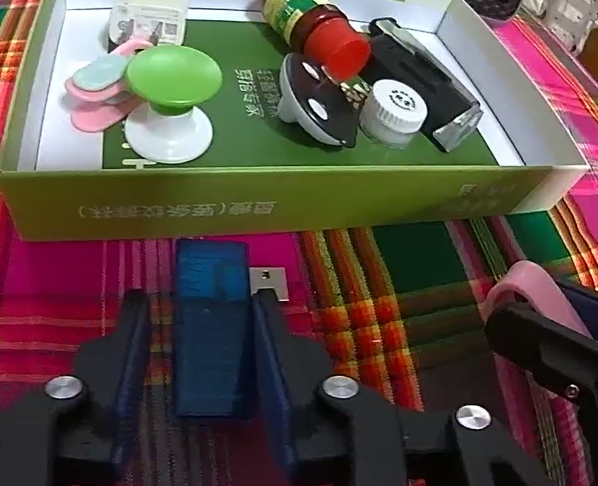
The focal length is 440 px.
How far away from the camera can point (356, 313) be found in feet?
0.476

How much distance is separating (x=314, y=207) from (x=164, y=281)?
5.2cm

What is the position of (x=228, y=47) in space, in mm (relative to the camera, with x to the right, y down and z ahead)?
(-32, -94, 198)

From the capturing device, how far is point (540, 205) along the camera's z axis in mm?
197

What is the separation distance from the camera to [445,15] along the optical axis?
0.255 m

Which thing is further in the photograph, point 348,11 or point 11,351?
point 348,11

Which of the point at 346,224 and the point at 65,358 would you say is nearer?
the point at 65,358

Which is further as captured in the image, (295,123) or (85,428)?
(295,123)

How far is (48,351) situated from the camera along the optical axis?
0.356 ft

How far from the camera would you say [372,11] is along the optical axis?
0.790ft

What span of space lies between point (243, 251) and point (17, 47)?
0.153 metres

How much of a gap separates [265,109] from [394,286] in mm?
90

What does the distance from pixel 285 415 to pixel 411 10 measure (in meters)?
0.254

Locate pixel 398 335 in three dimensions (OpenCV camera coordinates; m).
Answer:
(0.034, 0.031, 0.145)

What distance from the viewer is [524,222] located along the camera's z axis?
0.195 meters

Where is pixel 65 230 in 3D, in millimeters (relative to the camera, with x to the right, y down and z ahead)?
(-70, -3, 120)

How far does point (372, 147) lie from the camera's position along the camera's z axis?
0.614 feet

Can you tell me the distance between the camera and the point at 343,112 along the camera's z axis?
17.6 cm

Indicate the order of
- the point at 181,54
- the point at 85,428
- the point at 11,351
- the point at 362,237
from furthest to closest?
the point at 362,237, the point at 181,54, the point at 11,351, the point at 85,428

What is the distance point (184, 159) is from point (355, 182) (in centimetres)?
6.3

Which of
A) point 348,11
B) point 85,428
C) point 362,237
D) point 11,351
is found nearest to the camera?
point 85,428

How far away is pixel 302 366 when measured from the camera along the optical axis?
0.299 feet

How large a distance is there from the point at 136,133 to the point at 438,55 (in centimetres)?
19.6
